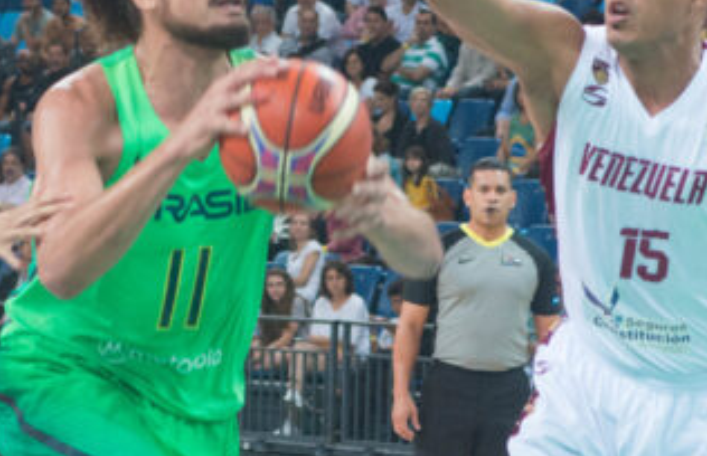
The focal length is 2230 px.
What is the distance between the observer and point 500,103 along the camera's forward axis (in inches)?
744

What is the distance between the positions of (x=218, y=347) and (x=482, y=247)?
5.59 metres

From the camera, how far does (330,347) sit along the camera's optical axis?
15.6m

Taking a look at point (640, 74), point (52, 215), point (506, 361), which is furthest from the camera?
point (506, 361)

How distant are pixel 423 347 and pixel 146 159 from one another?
10562 mm

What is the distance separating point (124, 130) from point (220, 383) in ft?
2.10

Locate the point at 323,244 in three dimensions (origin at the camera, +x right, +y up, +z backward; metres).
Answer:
(-0.25, -0.14, -18.74)

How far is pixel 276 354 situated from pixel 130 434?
35.7ft

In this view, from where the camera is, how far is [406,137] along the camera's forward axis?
17184 millimetres

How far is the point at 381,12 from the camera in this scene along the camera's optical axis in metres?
19.1

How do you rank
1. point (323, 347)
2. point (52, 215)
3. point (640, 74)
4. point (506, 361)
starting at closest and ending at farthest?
1. point (52, 215)
2. point (640, 74)
3. point (506, 361)
4. point (323, 347)

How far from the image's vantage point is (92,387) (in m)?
5.10

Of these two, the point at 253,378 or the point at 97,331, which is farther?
the point at 253,378

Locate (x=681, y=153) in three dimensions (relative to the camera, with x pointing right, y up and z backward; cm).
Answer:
(79, 18, -541)

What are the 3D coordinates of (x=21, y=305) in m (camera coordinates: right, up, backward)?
(-0.78, -0.18, -5.26)

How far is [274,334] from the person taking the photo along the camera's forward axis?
1626 cm

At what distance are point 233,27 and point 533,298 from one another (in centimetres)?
555

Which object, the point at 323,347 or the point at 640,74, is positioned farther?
the point at 323,347

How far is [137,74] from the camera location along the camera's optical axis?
5277mm

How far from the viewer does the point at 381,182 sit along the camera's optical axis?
4969 millimetres

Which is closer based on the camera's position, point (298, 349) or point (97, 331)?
point (97, 331)

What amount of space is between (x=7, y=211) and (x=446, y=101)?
14571 mm

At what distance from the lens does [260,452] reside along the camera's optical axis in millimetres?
16306
